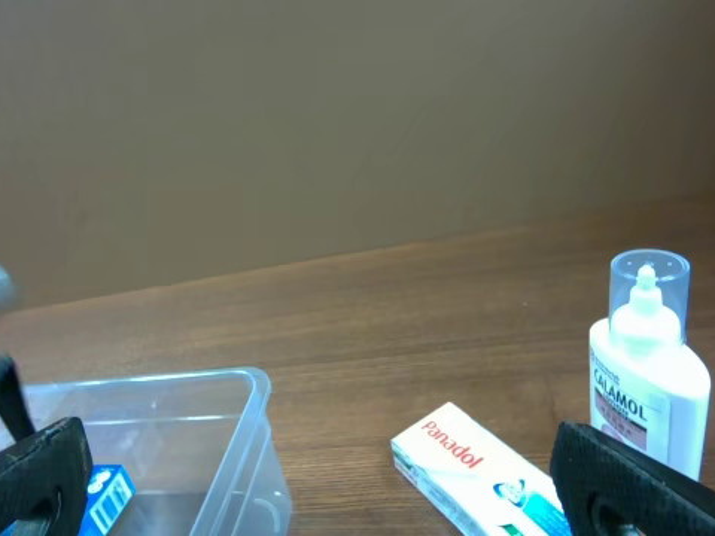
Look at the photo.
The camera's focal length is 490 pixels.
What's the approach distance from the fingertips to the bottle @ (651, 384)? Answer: The axial distance from the jaws to the bottle @ (651, 384) is 9.9 cm.
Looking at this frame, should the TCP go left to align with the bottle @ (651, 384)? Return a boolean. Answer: false
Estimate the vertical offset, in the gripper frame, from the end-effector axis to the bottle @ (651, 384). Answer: For the arm to point straight at the bottle @ (651, 384), its up/down shift in the gripper's frame is 6.4 cm down.
